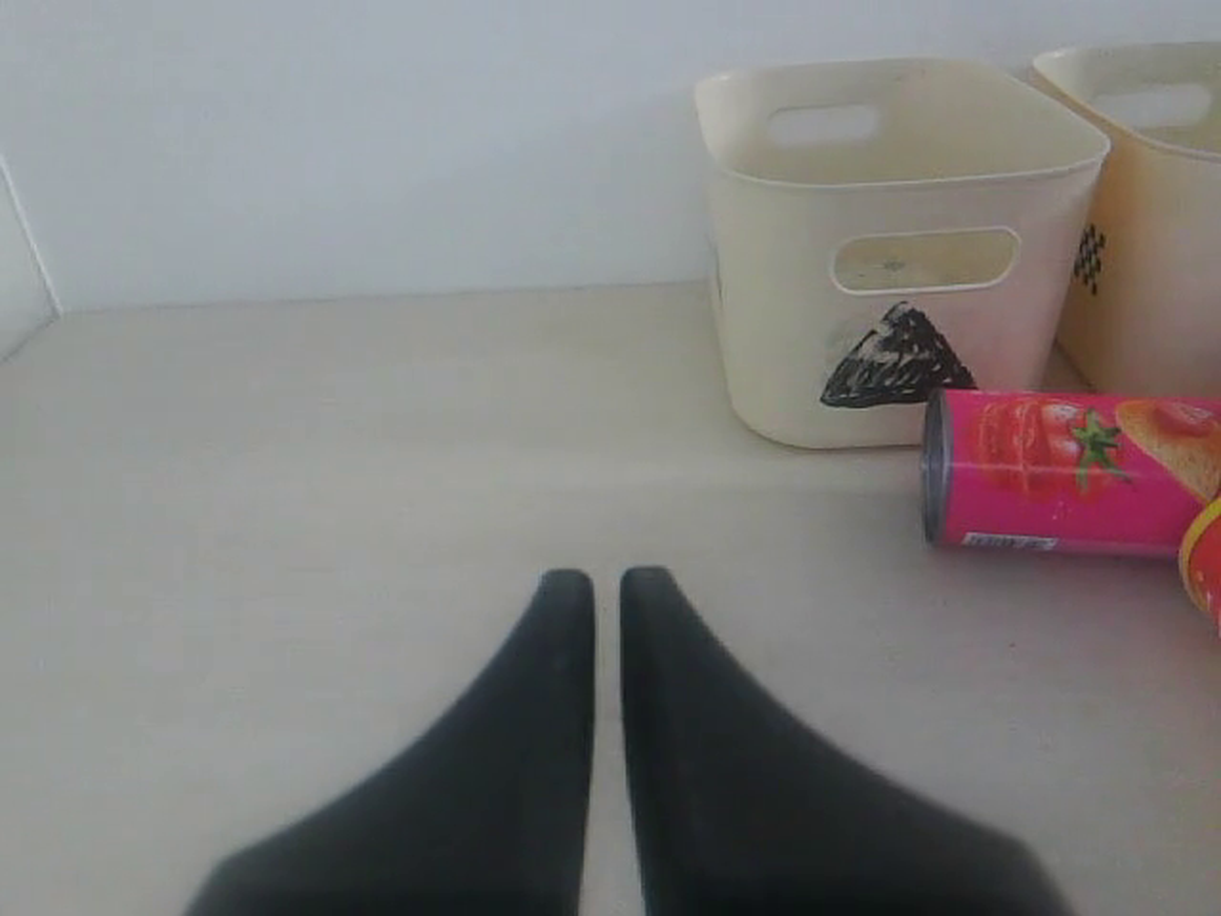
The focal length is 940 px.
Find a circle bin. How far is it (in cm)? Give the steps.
Pixel: (901, 201)
Edges: (716, 260), (1076, 243)
Size in the image = √((1076 - 716)² + (260 - 243)²) = 360 px
Actual size ≈ 16.2 cm
Distance from the camera = focal length · actual size / size in the image = 940 · 16.2 / 360 = 42.3 cm
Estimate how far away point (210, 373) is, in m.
0.61
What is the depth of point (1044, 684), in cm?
34.8
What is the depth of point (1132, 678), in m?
0.35
